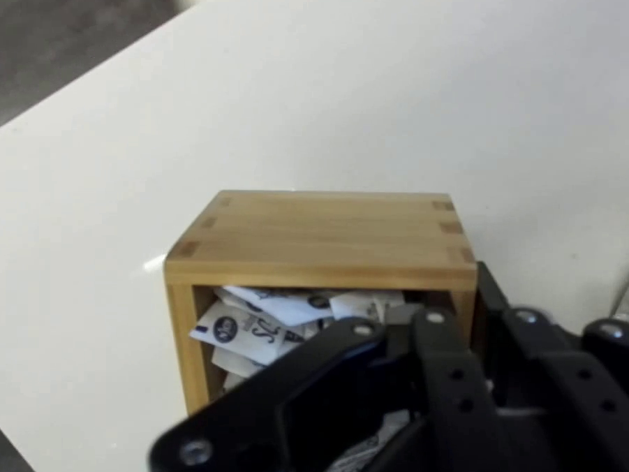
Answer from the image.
Operator: Depth reading at point x=463, y=266, in cm? Leave out the unit.
Robot: 14
Operator: 60 cm — is point x=475, y=246 closer than that to the camera?
Robot: Yes
Operator: How far off is point x=40, y=237 from whoever took this picture, in cm? Leave out the unit.
Robot: 31
Operator: For this image, determine the depth of point x=491, y=224. [cm] Leave out the unit.
Robot: 26
Operator: Point x=475, y=246 from point x=289, y=364, distance, in cm? Leave out the unit.
Robot: 19
